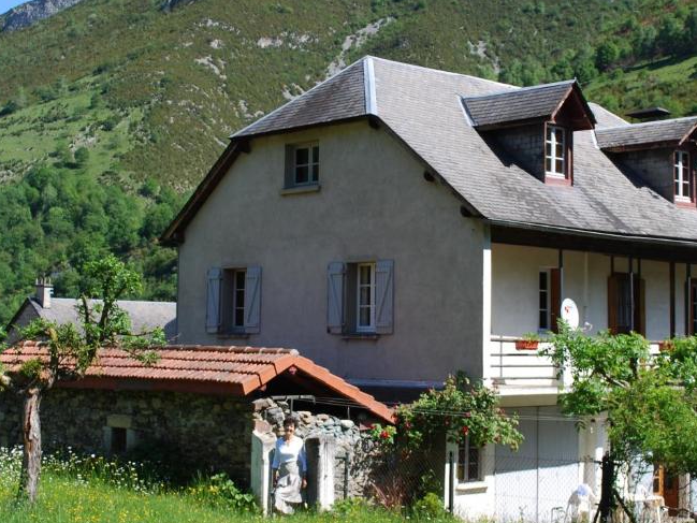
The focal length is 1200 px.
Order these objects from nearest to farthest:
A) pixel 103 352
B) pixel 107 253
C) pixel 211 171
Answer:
pixel 107 253, pixel 103 352, pixel 211 171

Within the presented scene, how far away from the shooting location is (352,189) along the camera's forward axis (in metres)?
24.3

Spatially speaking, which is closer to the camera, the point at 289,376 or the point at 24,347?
the point at 289,376

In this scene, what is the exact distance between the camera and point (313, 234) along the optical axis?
25129 millimetres

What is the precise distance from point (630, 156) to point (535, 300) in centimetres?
607

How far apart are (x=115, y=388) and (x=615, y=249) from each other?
10.3 metres

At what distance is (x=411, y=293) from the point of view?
23.1 meters

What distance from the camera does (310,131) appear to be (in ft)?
83.0

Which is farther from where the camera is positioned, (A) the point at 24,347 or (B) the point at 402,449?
(A) the point at 24,347

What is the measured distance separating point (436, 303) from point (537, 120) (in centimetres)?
448

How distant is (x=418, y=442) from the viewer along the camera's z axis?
20423 mm

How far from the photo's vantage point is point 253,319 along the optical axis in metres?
26.2

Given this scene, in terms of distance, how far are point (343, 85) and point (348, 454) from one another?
9.17 m

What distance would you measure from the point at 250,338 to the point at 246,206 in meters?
2.92

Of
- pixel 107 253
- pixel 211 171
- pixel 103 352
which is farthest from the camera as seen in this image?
pixel 211 171

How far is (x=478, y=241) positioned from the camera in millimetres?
21899

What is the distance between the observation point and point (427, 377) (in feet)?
74.1

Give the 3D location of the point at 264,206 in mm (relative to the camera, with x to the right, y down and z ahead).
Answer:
(-1821, -1195, 26301)

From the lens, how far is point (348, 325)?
79.2ft

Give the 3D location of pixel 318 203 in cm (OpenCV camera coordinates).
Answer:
(-62, -121, 2506)

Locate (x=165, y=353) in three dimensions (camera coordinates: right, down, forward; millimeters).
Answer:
(-3233, 1635, 21579)

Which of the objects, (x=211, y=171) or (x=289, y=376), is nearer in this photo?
(x=289, y=376)

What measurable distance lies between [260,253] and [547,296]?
636cm
